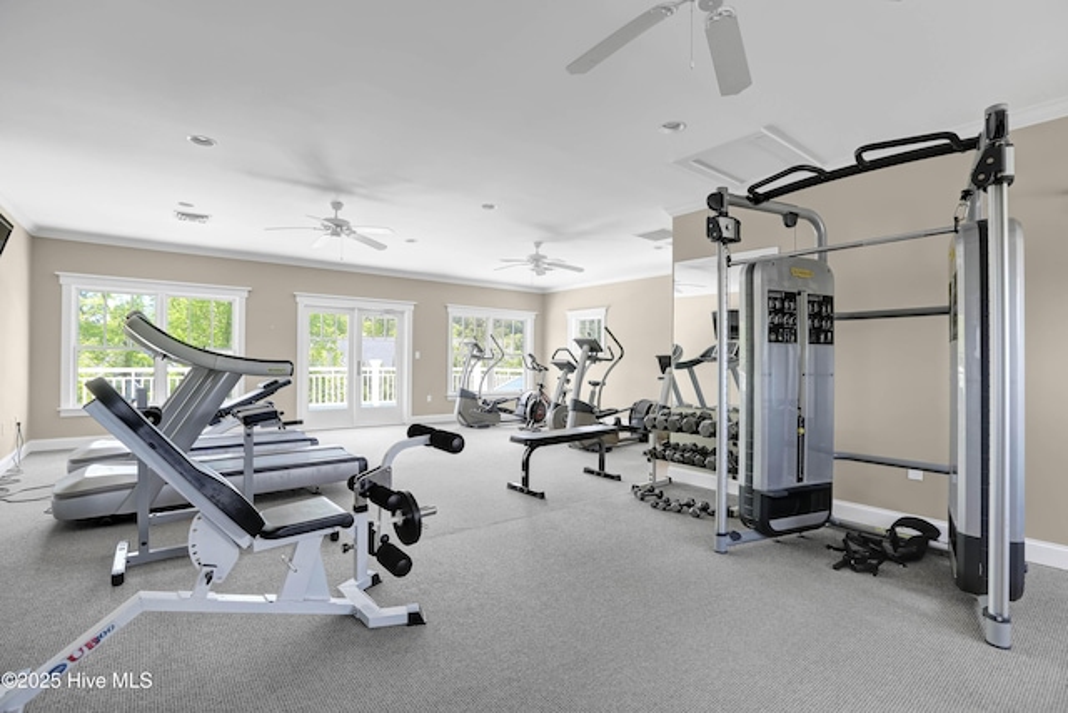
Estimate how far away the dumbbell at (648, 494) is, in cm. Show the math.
Endpoints: (631, 492), (664, 493)
Physical span ≈ 26.6 cm
Span in the image = √((664 − 631)² + (493 − 492)²) = 33 px
Focal length ≈ 520 px
Distance from the camera = focal length × physical span / span in the image = 520 × 26.6 / 33 = 419.2 cm
